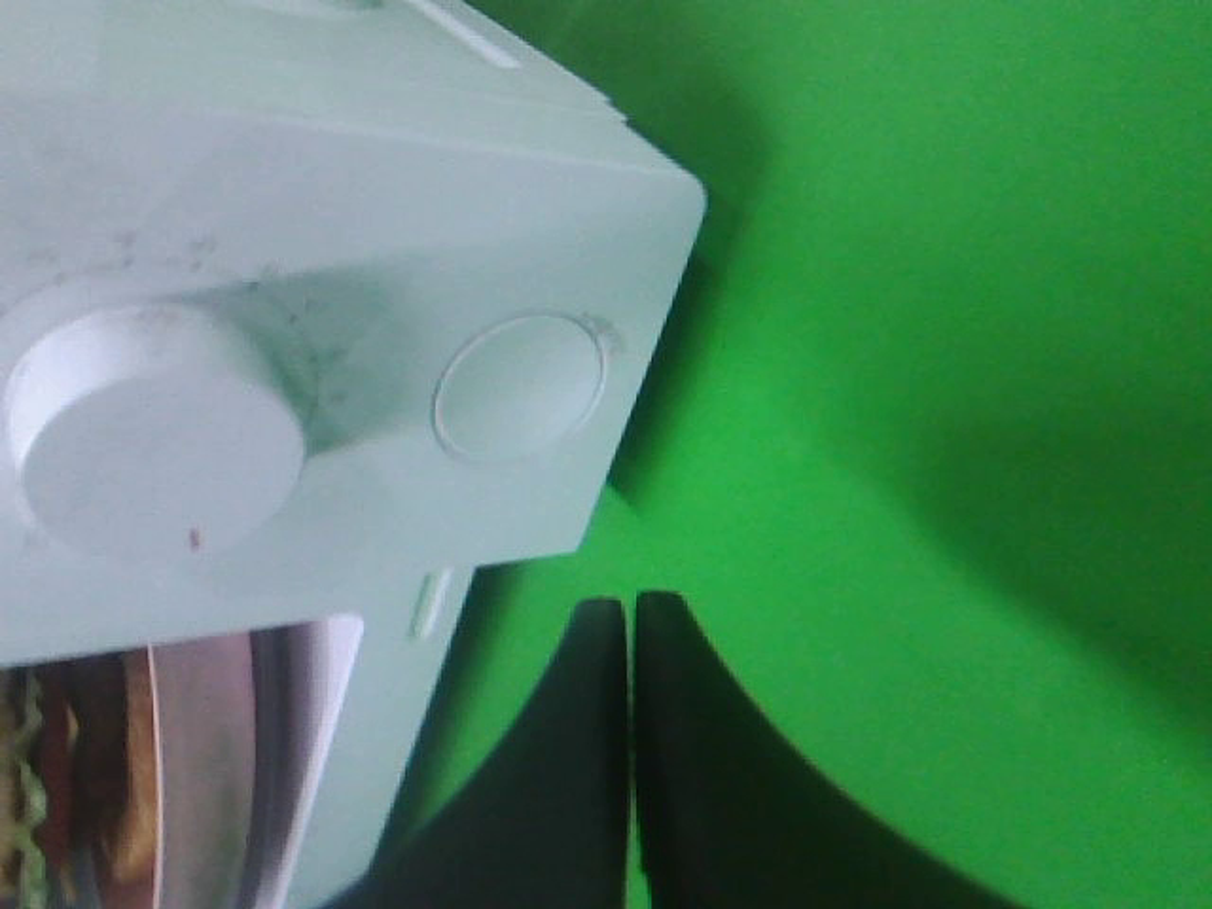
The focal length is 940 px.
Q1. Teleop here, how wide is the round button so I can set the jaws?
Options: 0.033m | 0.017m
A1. 0.033m

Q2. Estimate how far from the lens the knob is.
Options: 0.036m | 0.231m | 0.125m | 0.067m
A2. 0.125m

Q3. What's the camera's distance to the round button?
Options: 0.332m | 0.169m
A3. 0.169m

